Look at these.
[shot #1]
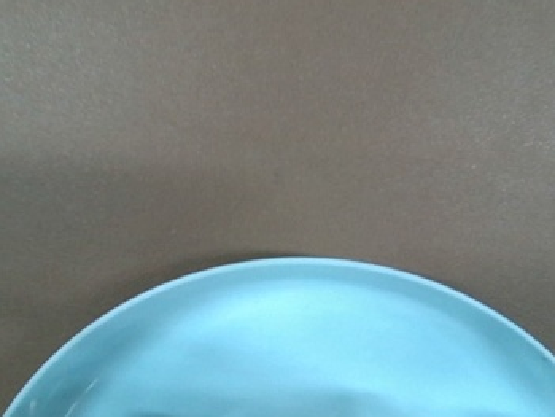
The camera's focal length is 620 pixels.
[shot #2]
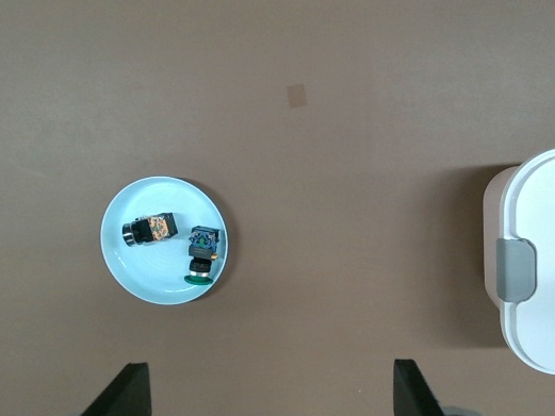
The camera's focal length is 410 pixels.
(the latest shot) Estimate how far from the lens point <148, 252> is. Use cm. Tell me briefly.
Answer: Its depth is about 61.0 centimeters.
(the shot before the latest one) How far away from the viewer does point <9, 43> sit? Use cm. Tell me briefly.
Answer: Depth: 17.2 centimeters.
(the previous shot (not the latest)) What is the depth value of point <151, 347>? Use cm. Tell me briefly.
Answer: Depth: 17.1 centimeters.
